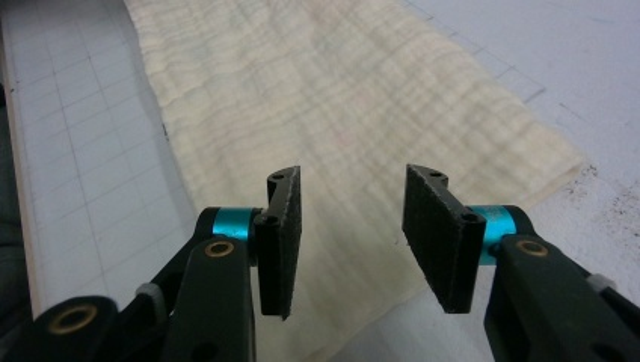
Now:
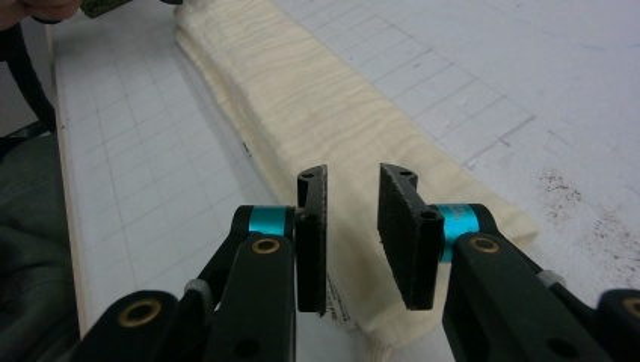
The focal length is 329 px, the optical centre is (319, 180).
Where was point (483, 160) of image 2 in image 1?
[493, 133]
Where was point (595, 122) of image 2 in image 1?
[607, 96]
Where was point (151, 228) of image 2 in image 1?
[120, 204]
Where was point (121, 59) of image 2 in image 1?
[83, 17]
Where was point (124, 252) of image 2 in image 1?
[88, 231]
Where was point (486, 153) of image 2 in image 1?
[496, 125]
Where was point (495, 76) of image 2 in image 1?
[502, 46]
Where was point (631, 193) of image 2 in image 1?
out of view
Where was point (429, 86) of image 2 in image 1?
[432, 55]
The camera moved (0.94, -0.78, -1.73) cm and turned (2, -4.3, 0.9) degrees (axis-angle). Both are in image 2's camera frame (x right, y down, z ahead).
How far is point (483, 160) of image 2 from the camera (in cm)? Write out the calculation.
In image 1: (493, 133)
Lens distortion: small
With the camera's turn undone = (493, 133) rotated by (-2, 4.3, -0.9) degrees = (524, 140)
Disparity in x = 524 − 483 = 41 px
Pixels from centre = 524 − 319 = 205 px
Depth = (focal length × move right − pixels from centre × move ahead) ÷ disparity = (329 × 0.94 − 205 × (-1.73)) ÷ 41 = (309.26 − (-354.65)) ÷ 41 = 663.91 ÷ 41 = 16.2 cm
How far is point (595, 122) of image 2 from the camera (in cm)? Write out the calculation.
In image 1: (607, 96)
Lens distortion: small
With the camera's turn undone = (607, 96) rotated by (-2, 4.3, -0.9) degrees = (649, 98)
Disparity in x = 649 − 595 = 54 px
Pixels from centre = 649 − 319 = 330 px
Depth = (focal length × move right − pixels from centre × move ahead) ÷ disparity = (329 × 0.94 − 330 × (-1.73)) ÷ 54 = (309.26 − (-570.9)) ÷ 54 = 880.16 ÷ 54 = 16.3 cm
